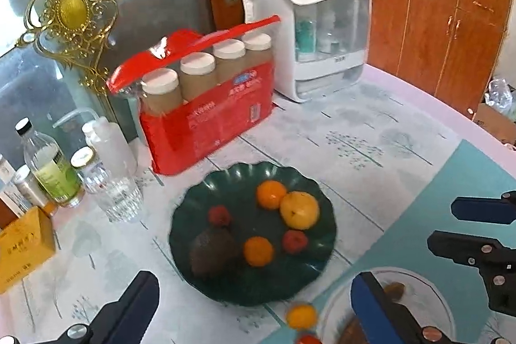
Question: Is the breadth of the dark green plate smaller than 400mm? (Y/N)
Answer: Y

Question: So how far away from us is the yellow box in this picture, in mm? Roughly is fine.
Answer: Looks like 376mm.

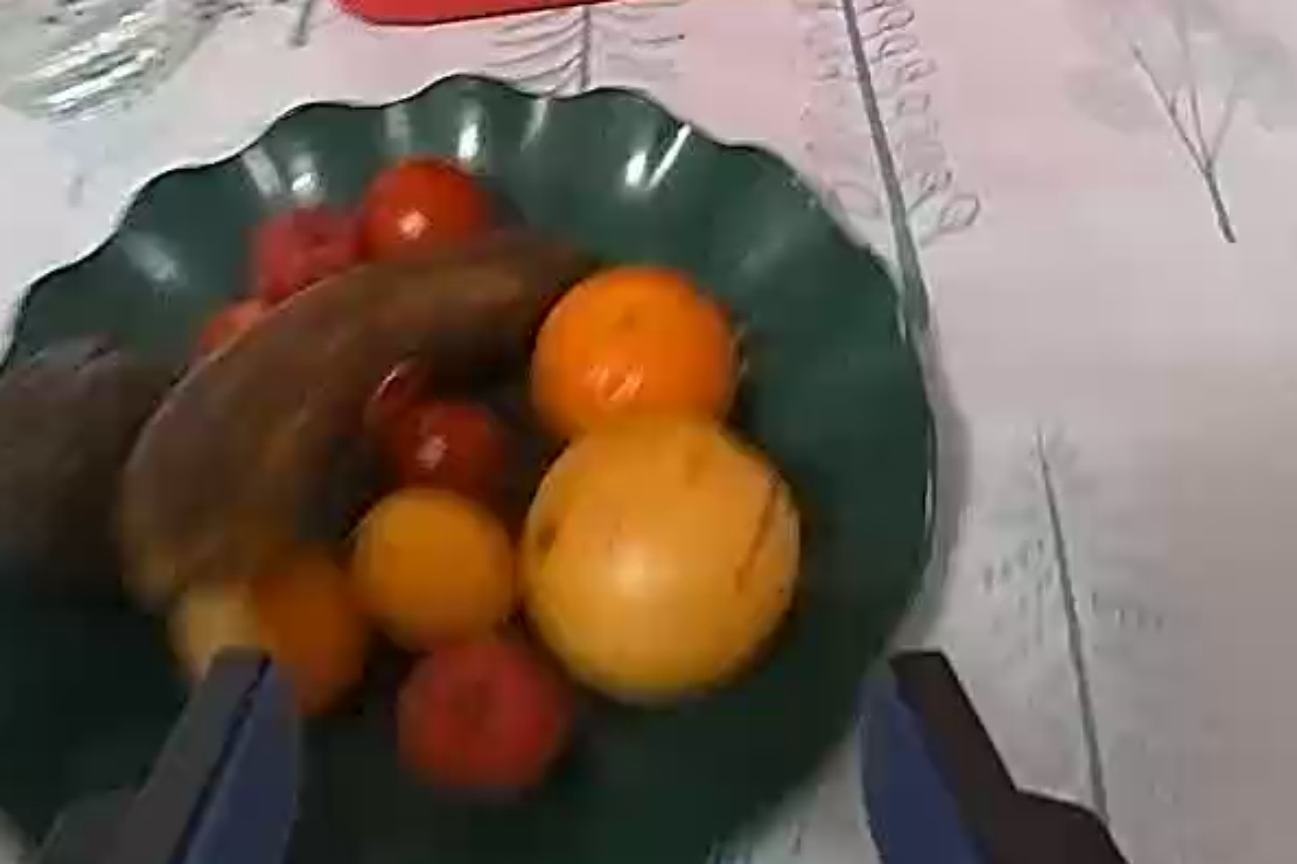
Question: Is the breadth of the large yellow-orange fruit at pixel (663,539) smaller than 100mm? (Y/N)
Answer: Y

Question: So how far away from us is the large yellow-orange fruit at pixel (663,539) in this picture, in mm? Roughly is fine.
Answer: Looks like 242mm.

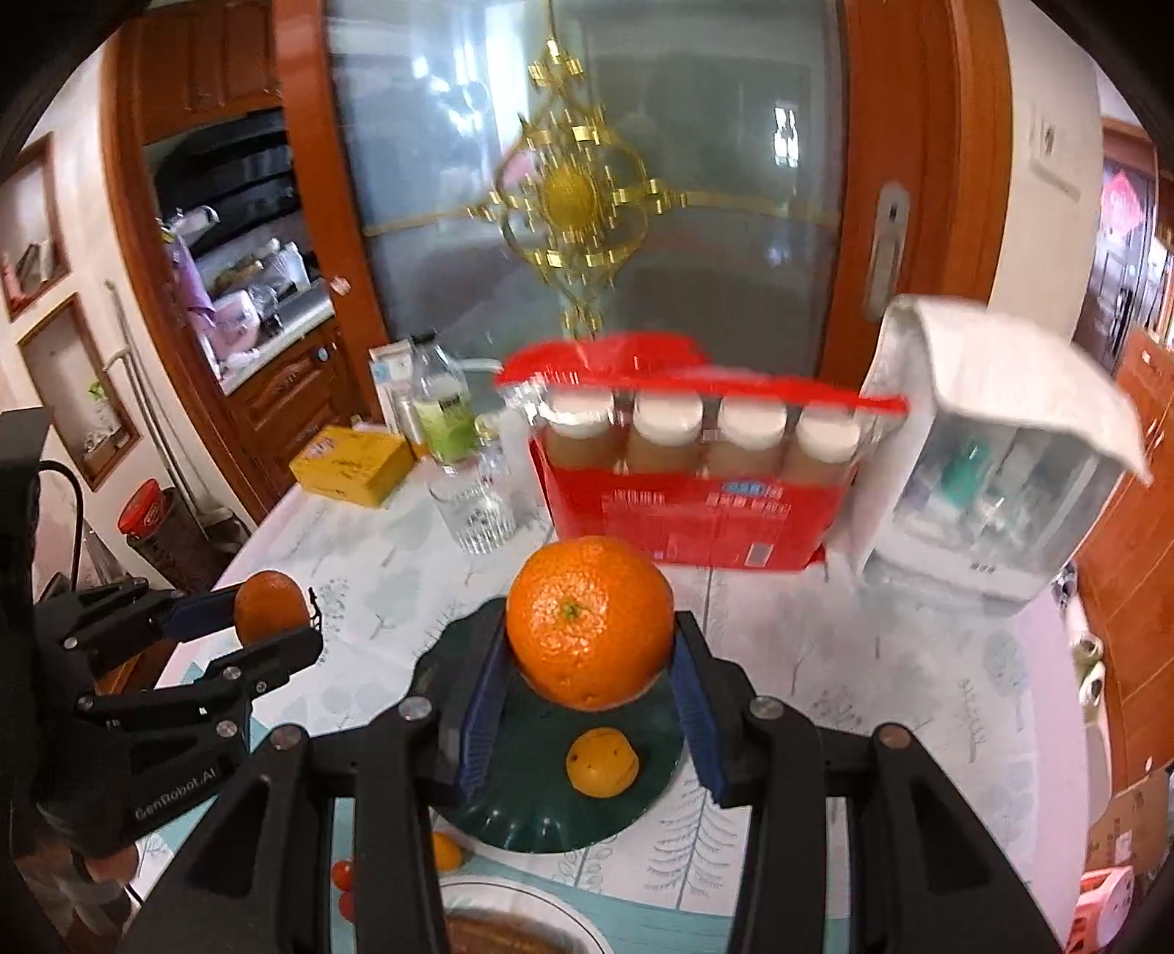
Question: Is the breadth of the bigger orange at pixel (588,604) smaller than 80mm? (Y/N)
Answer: Y

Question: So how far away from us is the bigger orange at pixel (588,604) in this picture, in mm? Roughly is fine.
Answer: Looks like 106mm.

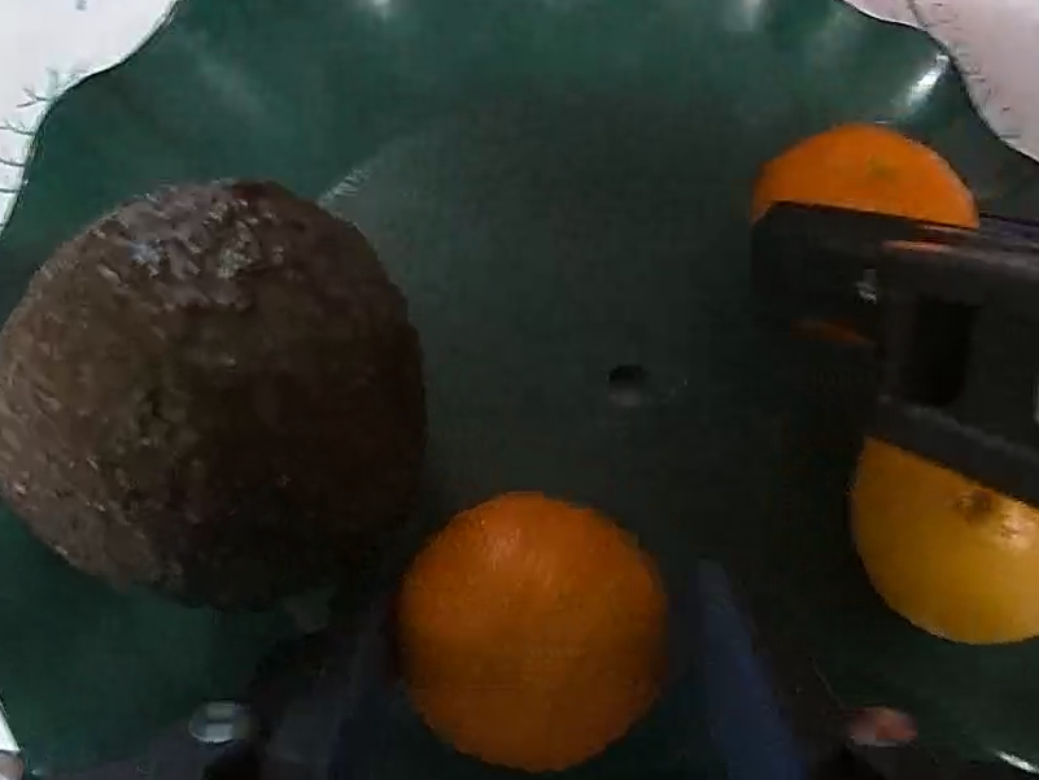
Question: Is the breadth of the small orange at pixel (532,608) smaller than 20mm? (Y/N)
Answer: N

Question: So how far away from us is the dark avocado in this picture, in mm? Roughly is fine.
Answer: Looks like 89mm.

